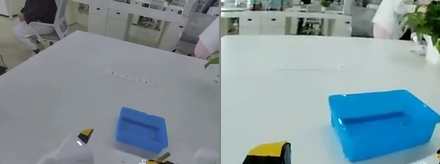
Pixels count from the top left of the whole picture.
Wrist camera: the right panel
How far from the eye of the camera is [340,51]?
82.1 centimetres

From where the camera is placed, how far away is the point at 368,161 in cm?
25.1

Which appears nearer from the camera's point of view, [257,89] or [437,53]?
[257,89]

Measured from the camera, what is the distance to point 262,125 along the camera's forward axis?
32.0 centimetres

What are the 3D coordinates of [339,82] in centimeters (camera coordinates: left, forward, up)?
(-2.7, 51.4, -0.1)

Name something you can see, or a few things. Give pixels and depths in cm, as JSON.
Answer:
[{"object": "blue container", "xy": [383, 122], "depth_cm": 33.5}]

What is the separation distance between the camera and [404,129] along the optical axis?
0.24 m

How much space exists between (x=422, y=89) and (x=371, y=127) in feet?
0.84

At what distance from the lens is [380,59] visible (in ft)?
2.43

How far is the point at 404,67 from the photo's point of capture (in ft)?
2.17

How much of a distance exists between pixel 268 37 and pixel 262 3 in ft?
14.95

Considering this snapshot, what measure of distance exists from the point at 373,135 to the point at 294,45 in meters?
0.73

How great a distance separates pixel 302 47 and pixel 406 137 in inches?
26.97

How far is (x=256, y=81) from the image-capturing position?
484 millimetres

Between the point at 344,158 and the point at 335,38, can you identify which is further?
the point at 335,38

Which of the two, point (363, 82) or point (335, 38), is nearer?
point (363, 82)

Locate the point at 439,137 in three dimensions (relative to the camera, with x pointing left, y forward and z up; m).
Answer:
(-0.196, 0.282, -0.113)

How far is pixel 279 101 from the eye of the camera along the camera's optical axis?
0.40 m
